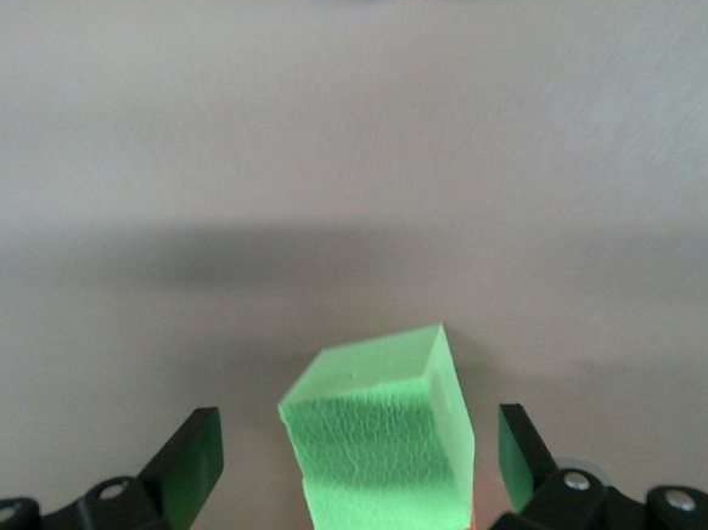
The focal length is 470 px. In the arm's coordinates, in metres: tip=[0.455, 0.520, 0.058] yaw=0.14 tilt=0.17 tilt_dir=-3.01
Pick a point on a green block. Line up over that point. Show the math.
Green block: pixel (380, 434)
Spot straight below the gripper: (361, 411)
Gap right in the picture ≈ 0.008 m
Gap up in the picture ≈ -0.004 m
Picture right, in the arm's axes = (cos(yaw), sin(yaw)) = (cos(0.14), sin(0.14)) = (0.990, 0.140)
Picture up, in the arm's axes = (-sin(yaw), cos(yaw)) = (-0.140, 0.990)
Move = gap right × picture right + gap up × picture up = 0.008 × (0.990, 0.140) + (-0.004) × (-0.140, 0.990) = (0.008, -0.003) m
Goal = tip + move = (0.455, 0.520) + (0.008, -0.003) = (0.463, 0.517) m
Length of the move = √(0.008² + (-0.003)²) = 0.009 m
Lined up before moving (within 0.02 m)? 0.009 < 0.02, so yes
